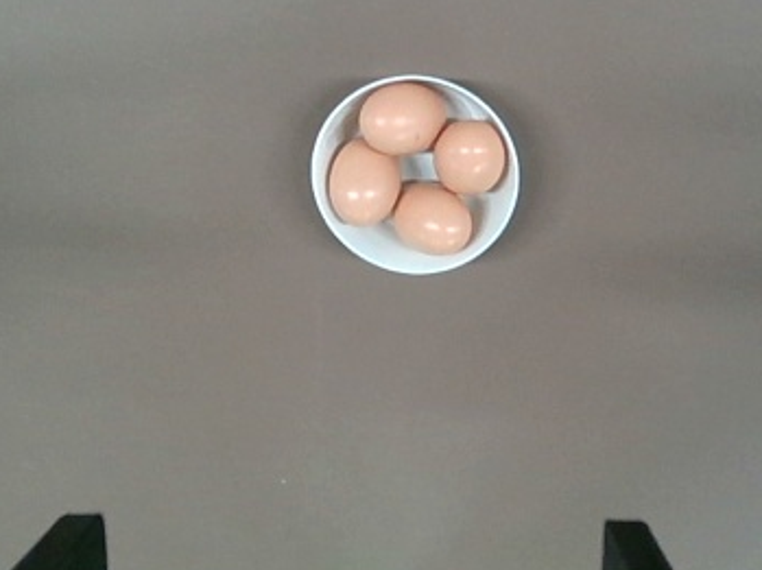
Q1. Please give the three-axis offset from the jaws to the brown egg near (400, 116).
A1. 0.004 meters right, 0.087 meters up and 0.320 meters forward

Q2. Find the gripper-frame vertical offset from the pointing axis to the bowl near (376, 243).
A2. 0.011 meters up

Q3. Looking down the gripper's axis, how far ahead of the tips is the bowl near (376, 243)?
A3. 0.353 meters

